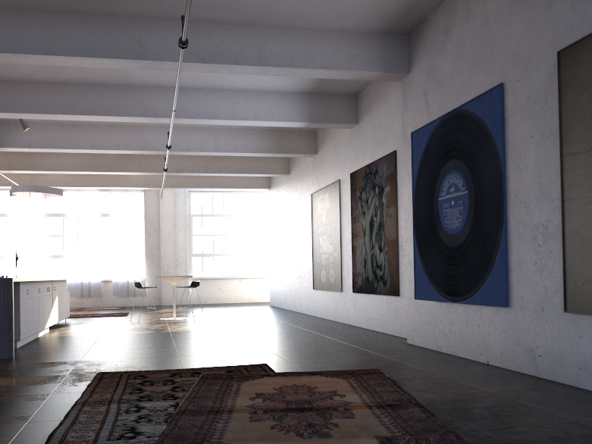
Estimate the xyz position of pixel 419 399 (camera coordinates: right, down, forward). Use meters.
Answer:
(0.90, 1.30, 4.81)

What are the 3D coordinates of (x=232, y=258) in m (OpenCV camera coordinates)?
(-2.14, 1.24, 22.63)

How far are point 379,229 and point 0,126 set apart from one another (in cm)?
771

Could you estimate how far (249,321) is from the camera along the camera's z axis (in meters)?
13.3

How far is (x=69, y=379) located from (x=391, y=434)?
363 centimetres

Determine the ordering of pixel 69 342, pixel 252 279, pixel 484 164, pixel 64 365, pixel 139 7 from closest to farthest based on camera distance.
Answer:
pixel 484 164
pixel 64 365
pixel 139 7
pixel 69 342
pixel 252 279

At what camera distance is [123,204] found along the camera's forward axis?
21.8m

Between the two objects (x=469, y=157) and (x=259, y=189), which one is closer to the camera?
(x=469, y=157)

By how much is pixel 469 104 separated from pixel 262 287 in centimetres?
1627

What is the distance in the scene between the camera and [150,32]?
805 centimetres

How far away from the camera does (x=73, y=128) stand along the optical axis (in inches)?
527

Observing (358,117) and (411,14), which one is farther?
(358,117)

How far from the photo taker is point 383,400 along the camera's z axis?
468cm

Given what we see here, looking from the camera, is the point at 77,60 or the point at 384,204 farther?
the point at 384,204

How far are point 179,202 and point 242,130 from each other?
856cm

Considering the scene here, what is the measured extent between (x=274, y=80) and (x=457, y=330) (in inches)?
207

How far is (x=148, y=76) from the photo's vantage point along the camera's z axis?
33.9ft

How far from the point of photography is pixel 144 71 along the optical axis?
10.1 meters

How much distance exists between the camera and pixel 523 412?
169 inches

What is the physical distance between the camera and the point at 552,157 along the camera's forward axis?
5563 millimetres

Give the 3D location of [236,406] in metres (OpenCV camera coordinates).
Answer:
(-0.41, 1.27, 4.56)

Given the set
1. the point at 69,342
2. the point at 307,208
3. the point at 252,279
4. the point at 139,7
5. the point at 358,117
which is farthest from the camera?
the point at 252,279

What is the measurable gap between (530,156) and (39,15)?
5583 millimetres
